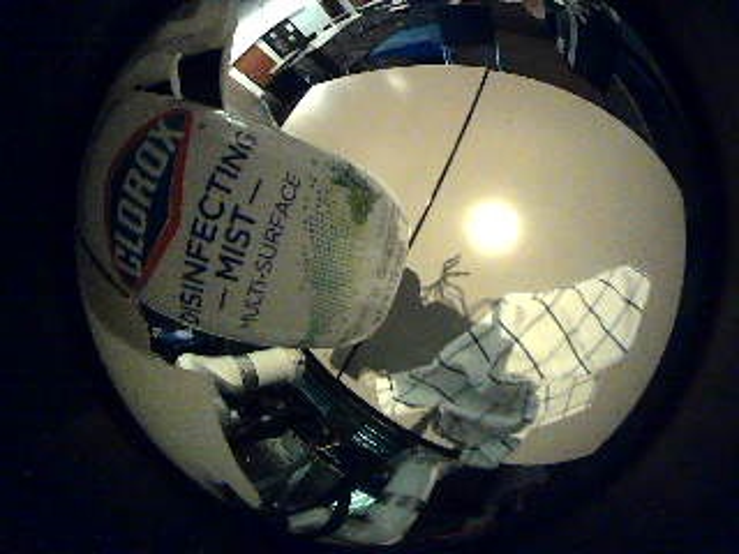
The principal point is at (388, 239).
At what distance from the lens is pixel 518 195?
245mm

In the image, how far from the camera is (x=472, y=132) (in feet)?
1.015

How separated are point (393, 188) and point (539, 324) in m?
0.330

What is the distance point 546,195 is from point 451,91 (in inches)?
14.46

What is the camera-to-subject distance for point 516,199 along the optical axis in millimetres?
245

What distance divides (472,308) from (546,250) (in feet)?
0.479

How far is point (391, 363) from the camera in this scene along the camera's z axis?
0.250 meters

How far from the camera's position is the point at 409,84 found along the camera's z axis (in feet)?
1.454

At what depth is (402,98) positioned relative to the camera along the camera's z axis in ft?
1.417

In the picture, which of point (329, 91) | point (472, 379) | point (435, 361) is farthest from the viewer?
point (329, 91)

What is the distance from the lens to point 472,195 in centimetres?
27.8

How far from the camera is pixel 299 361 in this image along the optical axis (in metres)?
0.353

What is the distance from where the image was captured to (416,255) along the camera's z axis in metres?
0.289

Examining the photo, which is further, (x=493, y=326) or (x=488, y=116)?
(x=488, y=116)

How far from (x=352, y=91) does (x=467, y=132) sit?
22.15 inches

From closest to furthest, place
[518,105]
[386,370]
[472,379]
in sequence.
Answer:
[472,379] → [386,370] → [518,105]

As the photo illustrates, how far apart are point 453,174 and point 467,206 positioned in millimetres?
71

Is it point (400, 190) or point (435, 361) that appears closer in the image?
point (435, 361)

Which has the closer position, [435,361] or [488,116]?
[435,361]

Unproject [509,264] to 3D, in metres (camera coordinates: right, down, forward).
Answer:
(0.177, 0.045, 0.227)

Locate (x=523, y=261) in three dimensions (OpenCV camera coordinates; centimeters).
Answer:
(19.8, 4.2, 21.9)

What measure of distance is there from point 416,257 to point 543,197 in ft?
0.796

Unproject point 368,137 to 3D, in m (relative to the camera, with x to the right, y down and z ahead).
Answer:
(-0.061, -0.262, 0.431)
